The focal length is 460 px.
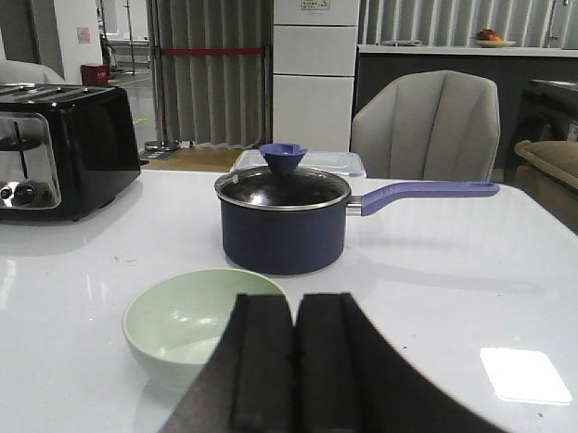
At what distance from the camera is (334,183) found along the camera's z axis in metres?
0.59

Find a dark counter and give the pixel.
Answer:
[455,67]

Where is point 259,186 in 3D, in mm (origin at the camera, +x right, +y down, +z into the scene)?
(-37, -37, 572)

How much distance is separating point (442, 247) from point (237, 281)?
321 millimetres

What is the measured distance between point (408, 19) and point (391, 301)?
127.42 inches

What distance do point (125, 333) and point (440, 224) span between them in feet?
1.67

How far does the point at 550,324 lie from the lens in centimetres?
47.2

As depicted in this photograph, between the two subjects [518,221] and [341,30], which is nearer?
[518,221]

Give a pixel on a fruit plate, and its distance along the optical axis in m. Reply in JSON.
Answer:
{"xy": [492, 40], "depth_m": 2.850}

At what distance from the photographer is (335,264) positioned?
1.903ft

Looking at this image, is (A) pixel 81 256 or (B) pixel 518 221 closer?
(A) pixel 81 256

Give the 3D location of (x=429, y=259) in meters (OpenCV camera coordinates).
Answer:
(0.182, 0.055, 0.599)

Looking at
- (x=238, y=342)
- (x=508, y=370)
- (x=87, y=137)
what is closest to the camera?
(x=238, y=342)

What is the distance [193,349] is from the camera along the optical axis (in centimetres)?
42.5

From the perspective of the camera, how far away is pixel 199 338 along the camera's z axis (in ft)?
1.44

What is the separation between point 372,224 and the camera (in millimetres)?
700

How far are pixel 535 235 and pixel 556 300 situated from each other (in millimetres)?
187

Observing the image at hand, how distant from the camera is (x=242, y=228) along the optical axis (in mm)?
536

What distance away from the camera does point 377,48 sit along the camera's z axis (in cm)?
290.0
